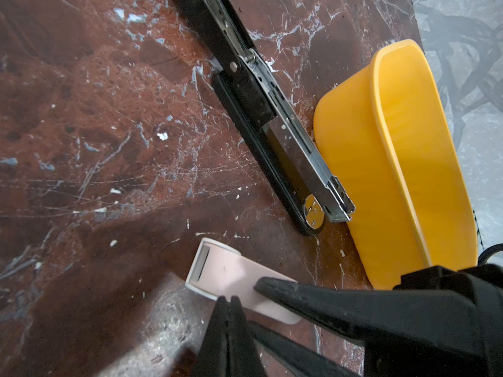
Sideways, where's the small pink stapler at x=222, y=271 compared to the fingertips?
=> Left: 2 millimeters.
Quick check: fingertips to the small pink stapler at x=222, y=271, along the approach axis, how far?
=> 20 millimeters.
